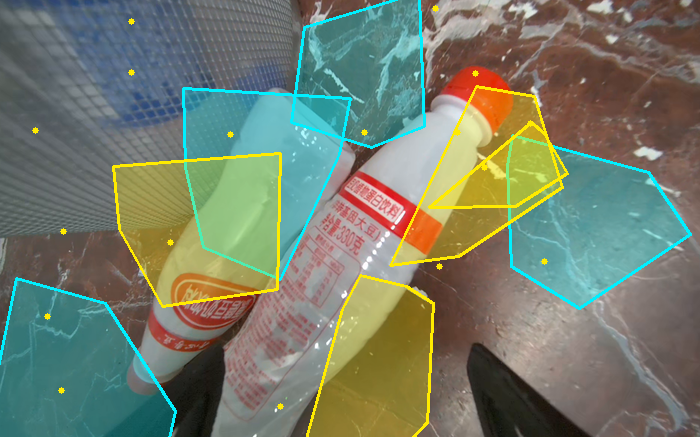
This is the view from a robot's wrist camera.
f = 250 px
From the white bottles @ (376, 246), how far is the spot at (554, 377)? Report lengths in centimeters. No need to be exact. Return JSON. {"estimate_cm": 11}
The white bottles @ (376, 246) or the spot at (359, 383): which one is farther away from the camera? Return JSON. {"estimate": "spot at (359, 383)"}
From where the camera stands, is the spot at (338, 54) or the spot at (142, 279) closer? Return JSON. {"estimate": "spot at (338, 54)"}
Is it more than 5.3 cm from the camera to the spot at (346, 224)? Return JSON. {"estimate": true}
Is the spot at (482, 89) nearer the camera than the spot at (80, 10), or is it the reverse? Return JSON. {"estimate": "spot at (80, 10)"}
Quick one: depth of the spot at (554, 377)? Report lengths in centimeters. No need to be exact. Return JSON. {"estimate_cm": 12}
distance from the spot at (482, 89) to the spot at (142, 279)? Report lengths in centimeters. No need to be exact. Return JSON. {"estimate_cm": 26}
